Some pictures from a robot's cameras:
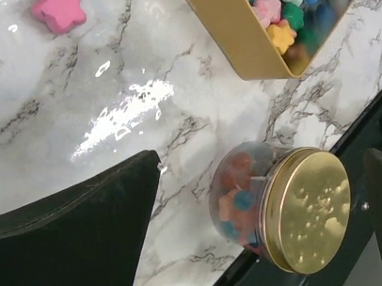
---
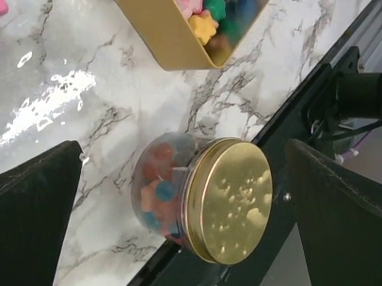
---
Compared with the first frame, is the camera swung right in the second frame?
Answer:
yes
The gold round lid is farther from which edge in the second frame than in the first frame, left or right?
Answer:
right
